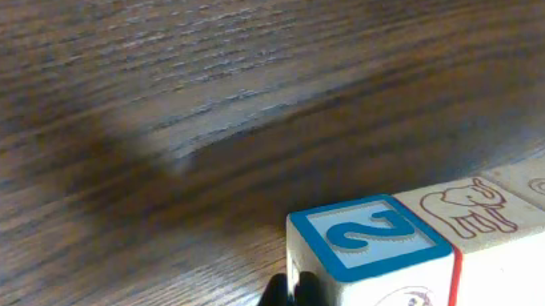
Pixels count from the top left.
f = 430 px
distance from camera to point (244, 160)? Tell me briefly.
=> It's about 0.102 m away.
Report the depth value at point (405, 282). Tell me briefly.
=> The depth is 0.089 m.
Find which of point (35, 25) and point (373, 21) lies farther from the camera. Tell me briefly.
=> It would be point (373, 21).
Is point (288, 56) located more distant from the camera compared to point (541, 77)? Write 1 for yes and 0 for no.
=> 0
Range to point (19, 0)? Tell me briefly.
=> The depth is 0.072 m.
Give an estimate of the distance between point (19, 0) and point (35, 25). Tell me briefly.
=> About 0.004 m, straight-line.
